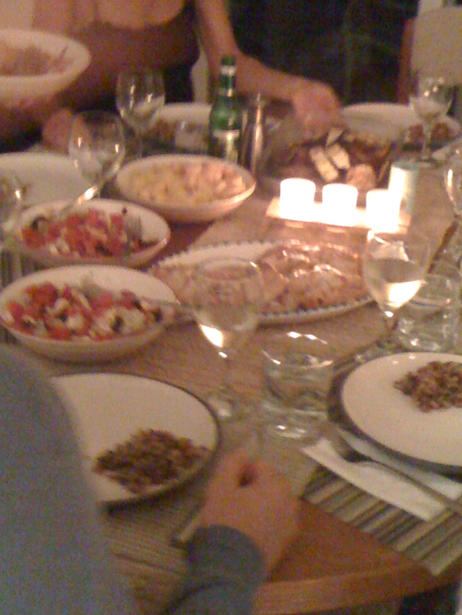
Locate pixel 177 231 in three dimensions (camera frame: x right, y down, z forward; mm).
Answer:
(-89, -126, 1587)

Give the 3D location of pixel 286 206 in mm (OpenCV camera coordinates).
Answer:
(92, -168, 1592)

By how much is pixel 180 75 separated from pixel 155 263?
1.28 metres

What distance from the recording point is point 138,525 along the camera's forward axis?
90 cm

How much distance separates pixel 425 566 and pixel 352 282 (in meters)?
0.54

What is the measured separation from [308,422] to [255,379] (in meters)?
0.12

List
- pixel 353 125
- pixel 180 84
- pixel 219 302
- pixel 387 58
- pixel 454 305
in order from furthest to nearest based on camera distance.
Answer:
pixel 387 58
pixel 180 84
pixel 353 125
pixel 454 305
pixel 219 302

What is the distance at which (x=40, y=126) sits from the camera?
204cm

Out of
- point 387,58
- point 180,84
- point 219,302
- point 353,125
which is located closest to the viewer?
point 219,302

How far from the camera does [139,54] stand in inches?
97.5

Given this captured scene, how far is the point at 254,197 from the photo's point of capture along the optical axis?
1715 mm

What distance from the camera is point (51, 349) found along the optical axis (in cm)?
114

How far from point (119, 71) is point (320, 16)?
172 cm

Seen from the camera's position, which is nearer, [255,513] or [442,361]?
[255,513]

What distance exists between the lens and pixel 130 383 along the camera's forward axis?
109cm

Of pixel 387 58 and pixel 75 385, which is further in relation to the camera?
pixel 387 58

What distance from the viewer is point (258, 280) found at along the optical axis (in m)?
1.08

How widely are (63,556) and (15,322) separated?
25.9 inches

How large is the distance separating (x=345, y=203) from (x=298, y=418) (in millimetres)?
604

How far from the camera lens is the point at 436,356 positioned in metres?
1.17

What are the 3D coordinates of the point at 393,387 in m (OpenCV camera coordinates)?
(0.19, 0.09, 1.12)

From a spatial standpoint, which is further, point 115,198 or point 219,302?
point 115,198

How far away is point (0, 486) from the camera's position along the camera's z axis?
0.53 meters
